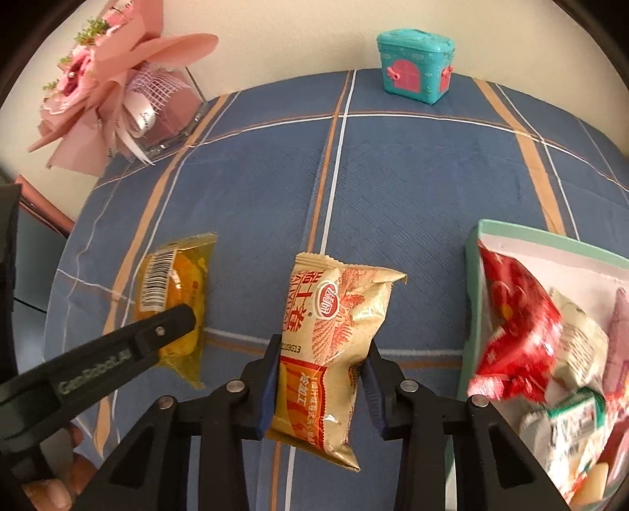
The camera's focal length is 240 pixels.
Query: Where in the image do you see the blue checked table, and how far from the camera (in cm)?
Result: x=393, y=177, 17 cm
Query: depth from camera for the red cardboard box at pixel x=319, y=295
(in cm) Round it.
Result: I can't see the red cardboard box here.
